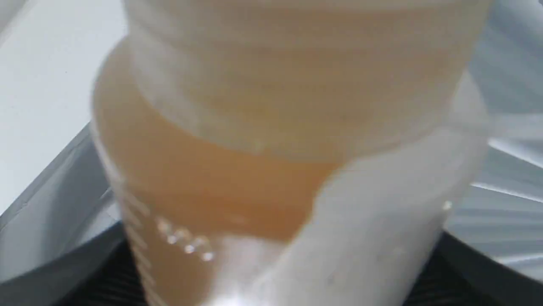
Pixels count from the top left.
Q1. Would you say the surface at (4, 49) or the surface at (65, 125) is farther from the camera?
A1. surface at (65, 125)

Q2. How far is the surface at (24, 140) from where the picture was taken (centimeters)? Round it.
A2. 40

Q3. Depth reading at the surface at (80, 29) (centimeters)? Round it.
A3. 32

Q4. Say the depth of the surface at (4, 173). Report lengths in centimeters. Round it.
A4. 42

